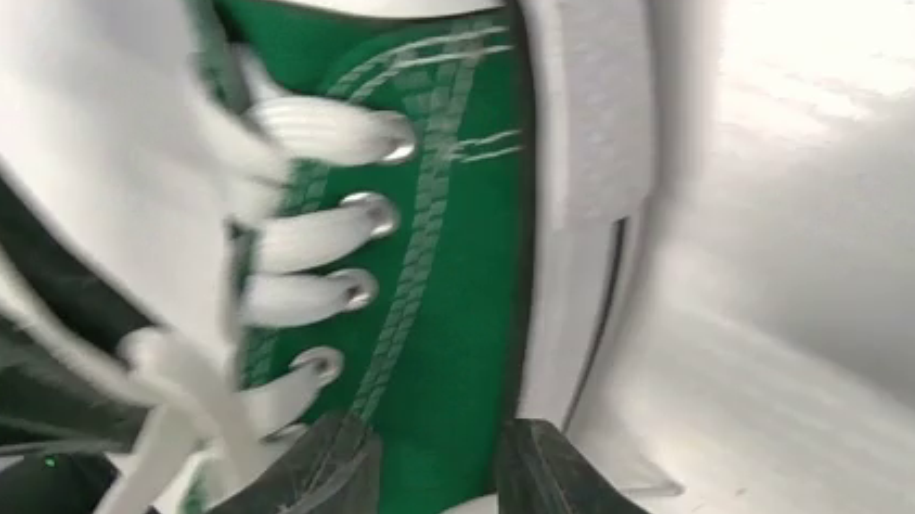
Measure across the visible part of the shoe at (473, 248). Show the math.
True size ~ 7.6 cm
Endpoints: (237, 266), (631, 237)
Size in the image = sqrt((631 - 237)**2 + (266 - 237)**2) = 395 px
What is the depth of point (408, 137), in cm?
15.7
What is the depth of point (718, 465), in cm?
18.7
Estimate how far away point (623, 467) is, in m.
0.209
